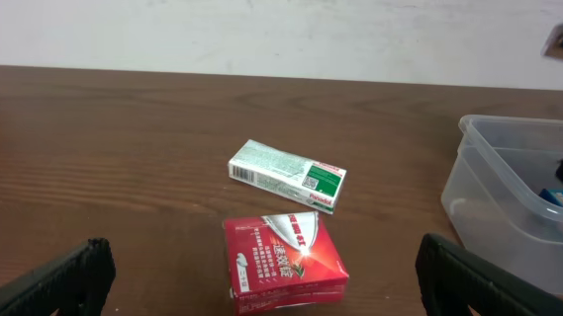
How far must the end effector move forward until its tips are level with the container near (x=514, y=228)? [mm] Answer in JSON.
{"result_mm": 110}
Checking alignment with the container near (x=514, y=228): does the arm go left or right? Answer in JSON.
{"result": "right"}
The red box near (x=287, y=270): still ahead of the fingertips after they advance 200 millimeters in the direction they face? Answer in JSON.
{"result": false}
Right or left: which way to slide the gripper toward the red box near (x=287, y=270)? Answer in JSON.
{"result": "right"}
